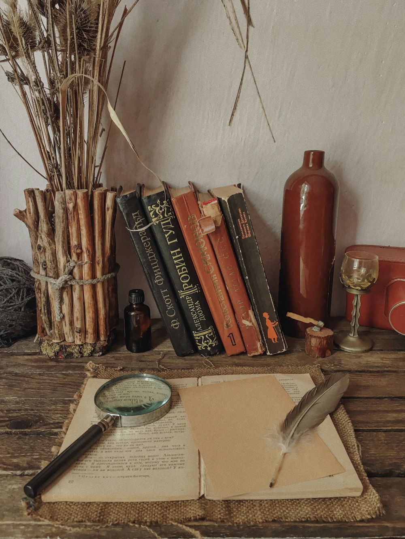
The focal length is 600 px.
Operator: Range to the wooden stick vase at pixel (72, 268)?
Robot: ~68.8cm
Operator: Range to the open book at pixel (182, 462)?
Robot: ~52.8cm
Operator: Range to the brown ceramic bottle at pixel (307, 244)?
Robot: ~72.5cm
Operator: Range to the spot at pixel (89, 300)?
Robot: ~70.0cm
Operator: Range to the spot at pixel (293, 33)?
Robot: ~72.6cm
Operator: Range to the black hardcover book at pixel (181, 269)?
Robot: ~70.5cm
